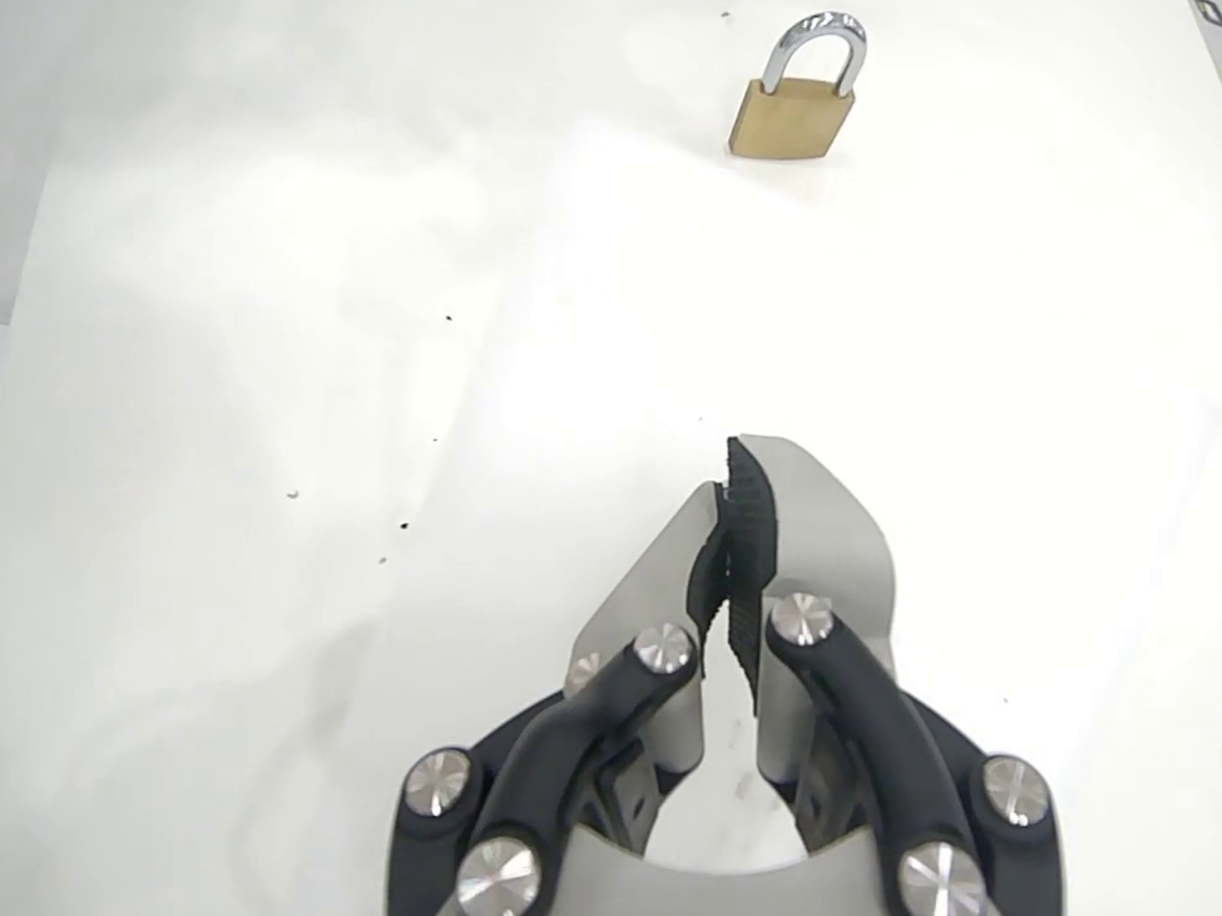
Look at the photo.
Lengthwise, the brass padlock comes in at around 60 millimeters.
